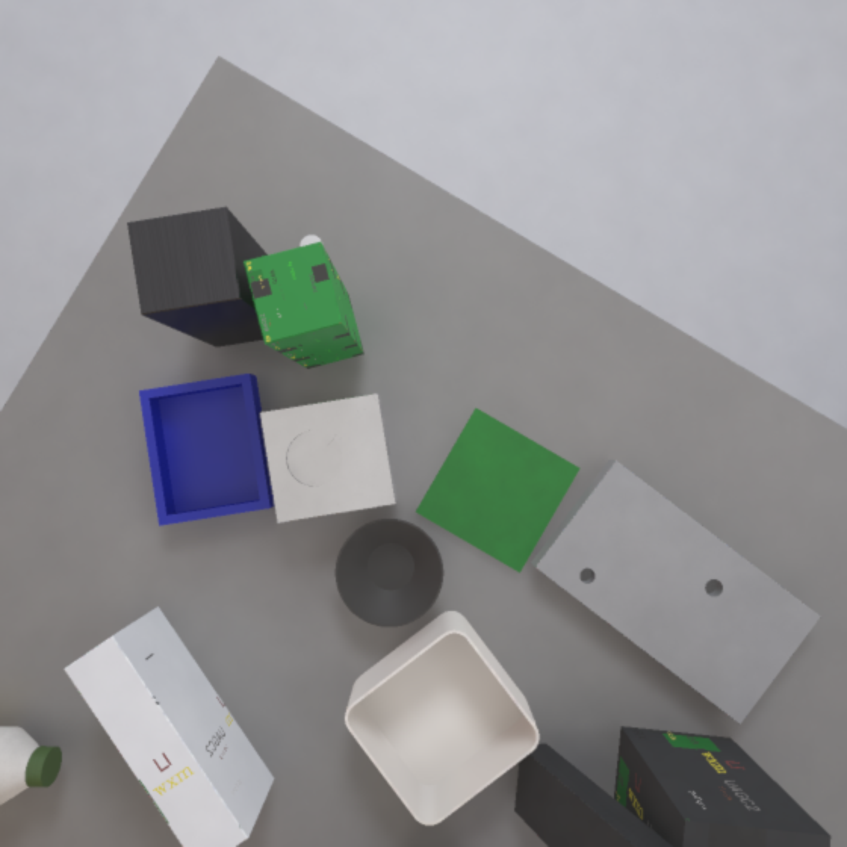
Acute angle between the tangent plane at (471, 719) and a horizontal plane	0°
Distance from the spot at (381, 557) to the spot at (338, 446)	108 millimeters
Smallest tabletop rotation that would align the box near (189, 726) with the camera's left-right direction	56°
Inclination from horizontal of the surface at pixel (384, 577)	0°
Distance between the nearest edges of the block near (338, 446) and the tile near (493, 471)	19 millimeters
